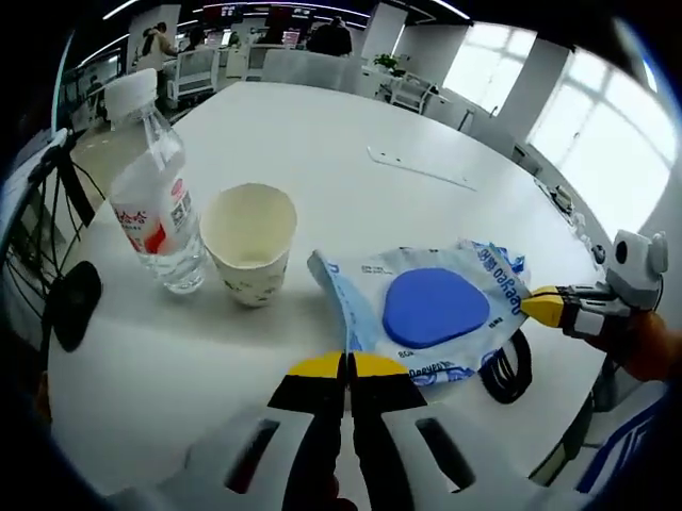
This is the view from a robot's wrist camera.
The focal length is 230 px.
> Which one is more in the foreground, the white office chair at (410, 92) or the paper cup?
The nearer to the camera, of the white office chair at (410, 92) and the paper cup, is the paper cup.
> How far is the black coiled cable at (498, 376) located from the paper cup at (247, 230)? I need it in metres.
In the real scene, the black coiled cable at (498, 376) and the paper cup at (247, 230) are separated by 0.292 metres, point to point.
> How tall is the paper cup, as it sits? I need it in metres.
As it sits, the paper cup is 0.077 metres tall.
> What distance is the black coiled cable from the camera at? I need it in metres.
From where the picture was taken, the black coiled cable is about 0.180 metres away.
